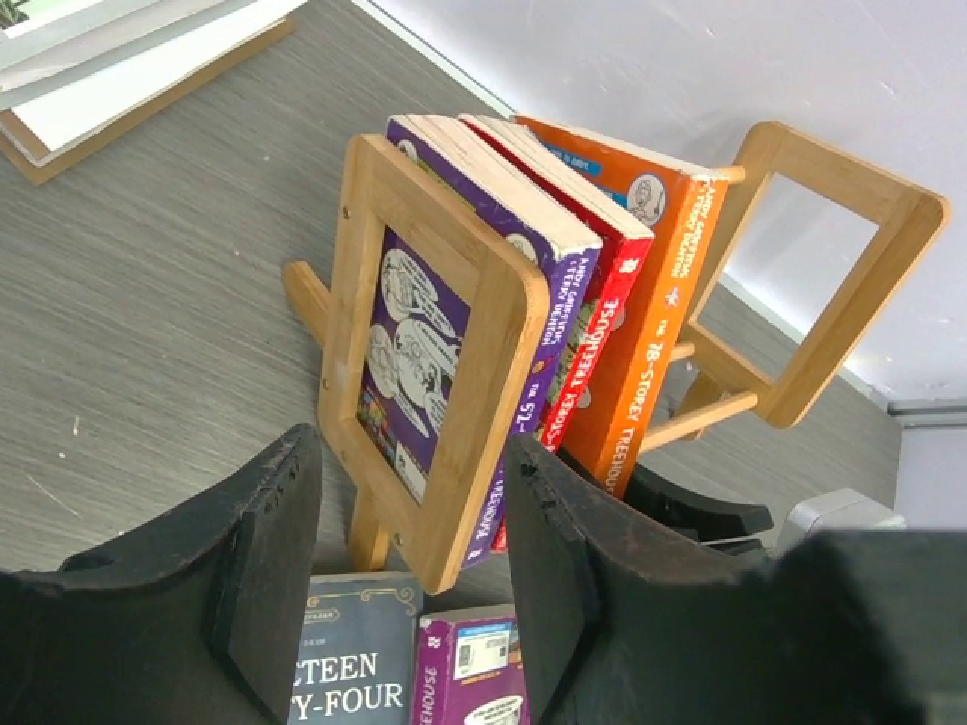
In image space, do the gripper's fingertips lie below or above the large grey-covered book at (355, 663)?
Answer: above
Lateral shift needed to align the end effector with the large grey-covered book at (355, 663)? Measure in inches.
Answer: 1.4 in to the left
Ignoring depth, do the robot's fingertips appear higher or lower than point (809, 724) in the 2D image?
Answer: higher
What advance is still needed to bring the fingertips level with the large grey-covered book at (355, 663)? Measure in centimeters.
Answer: 3.1 cm
